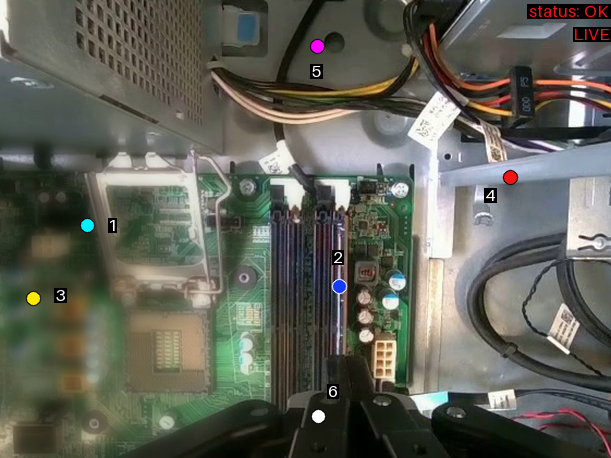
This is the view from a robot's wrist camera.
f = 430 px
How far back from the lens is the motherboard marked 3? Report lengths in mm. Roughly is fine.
211

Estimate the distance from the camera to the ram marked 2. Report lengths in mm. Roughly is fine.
191

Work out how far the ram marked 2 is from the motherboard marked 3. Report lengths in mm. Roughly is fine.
150

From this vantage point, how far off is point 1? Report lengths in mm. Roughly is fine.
208

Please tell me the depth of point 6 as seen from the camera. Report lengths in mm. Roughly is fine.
103

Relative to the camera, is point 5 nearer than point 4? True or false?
false

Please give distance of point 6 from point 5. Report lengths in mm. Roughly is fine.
172

